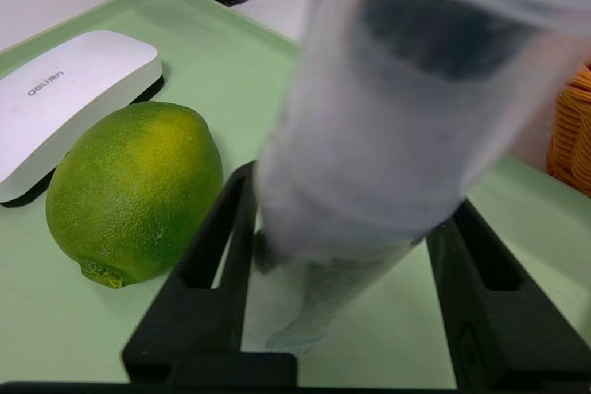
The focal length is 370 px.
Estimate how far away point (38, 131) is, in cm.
19.1
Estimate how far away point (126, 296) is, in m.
0.172
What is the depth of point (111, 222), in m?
0.133
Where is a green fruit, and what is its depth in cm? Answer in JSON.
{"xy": [136, 182], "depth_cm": 13.6}
